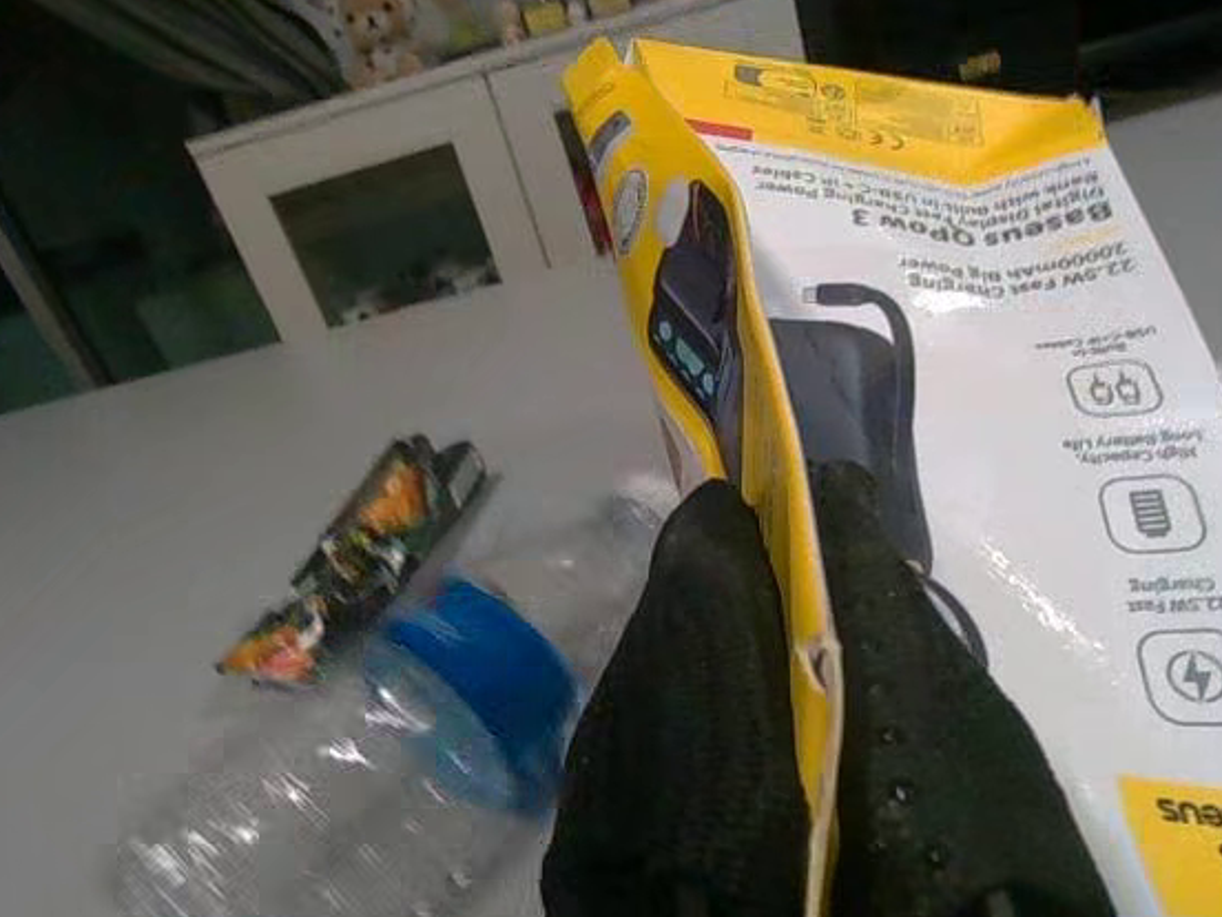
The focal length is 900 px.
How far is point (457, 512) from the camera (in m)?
0.364
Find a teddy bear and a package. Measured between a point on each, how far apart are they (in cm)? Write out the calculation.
Teddy bear: pixel (366, 1), depth ≈ 123.1 cm
Package: pixel (902, 277), depth ≈ 15.4 cm
Difference across the image ≈ 75.9 cm
Depth difference = 123.1 − 15.4 = 107.7 cm
Distance = √(difference across the image² + depth difference²) = √(75.9² + 107.7²) = 131.8 cm
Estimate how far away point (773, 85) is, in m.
0.185
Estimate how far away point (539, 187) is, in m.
1.100
